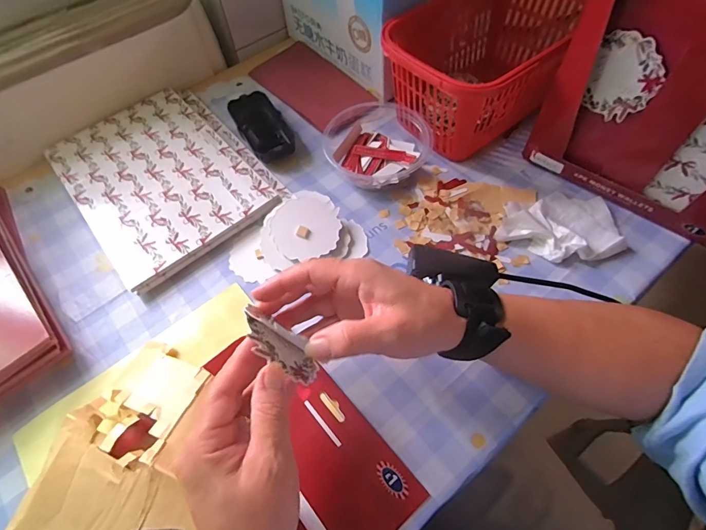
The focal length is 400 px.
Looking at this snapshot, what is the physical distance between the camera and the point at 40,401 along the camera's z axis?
34.8 centimetres

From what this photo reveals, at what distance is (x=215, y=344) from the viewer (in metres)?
0.362

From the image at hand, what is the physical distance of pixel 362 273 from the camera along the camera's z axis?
0.268 meters

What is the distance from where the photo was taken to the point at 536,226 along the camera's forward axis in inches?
15.84

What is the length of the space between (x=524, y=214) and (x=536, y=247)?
0.114 feet

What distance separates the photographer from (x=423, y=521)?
0.292 metres

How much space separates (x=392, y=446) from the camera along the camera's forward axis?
0.316 meters

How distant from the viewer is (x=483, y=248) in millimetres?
403

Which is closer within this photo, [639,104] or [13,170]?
[639,104]

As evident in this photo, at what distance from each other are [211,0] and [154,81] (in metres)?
0.135

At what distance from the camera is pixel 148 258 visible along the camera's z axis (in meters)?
0.403

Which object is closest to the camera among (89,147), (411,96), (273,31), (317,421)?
(317,421)

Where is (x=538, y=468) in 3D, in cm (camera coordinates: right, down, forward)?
(21.4, 23.4, 46.6)

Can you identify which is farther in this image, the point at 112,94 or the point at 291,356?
the point at 112,94

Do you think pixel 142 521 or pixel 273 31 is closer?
pixel 142 521

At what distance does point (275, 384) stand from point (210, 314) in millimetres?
170

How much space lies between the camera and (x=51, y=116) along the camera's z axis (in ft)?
1.634

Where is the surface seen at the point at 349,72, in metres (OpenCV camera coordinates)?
(-0.005, -0.258, 0.542)

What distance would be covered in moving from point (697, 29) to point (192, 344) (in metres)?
0.475

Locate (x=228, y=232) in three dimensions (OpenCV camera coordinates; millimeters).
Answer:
(-130, -34, 421)

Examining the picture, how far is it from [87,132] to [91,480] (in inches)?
16.37

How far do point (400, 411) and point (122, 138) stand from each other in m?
0.457

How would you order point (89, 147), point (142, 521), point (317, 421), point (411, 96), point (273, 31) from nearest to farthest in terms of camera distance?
1. point (142, 521)
2. point (317, 421)
3. point (411, 96)
4. point (89, 147)
5. point (273, 31)
